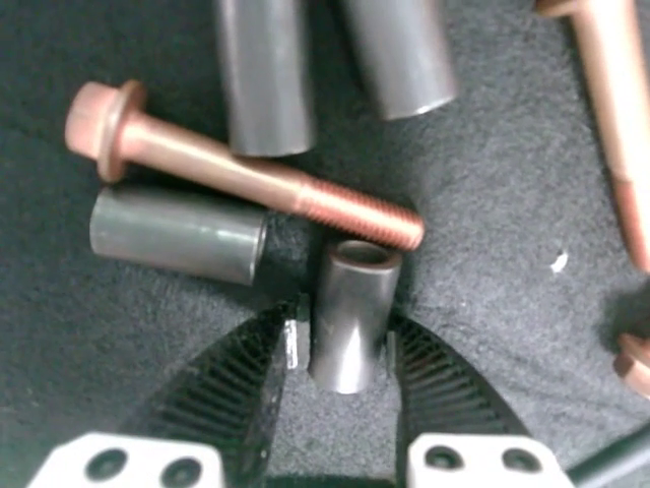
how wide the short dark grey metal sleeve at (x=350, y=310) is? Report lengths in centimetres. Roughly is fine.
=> 2 cm
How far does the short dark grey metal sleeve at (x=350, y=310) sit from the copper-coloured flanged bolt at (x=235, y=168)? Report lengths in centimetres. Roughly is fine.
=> 5 cm
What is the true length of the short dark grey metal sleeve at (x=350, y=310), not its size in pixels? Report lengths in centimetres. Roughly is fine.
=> 4 cm
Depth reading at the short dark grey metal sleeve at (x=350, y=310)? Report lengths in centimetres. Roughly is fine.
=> 12 cm
